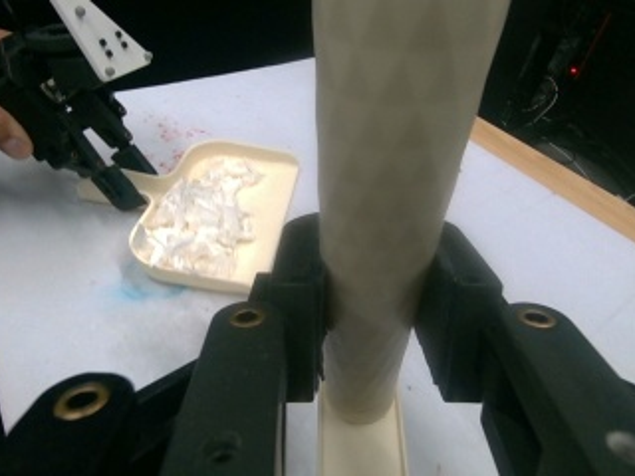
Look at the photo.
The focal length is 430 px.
Depth of the point at (x=38, y=121) from the viewer in metres?
0.298
Can you estimate how far the point at (x=249, y=82) is from the point at (x=207, y=173) in metres?
0.228
How far away does the point at (x=340, y=336) sit from the point where this was shot in metres?
0.098
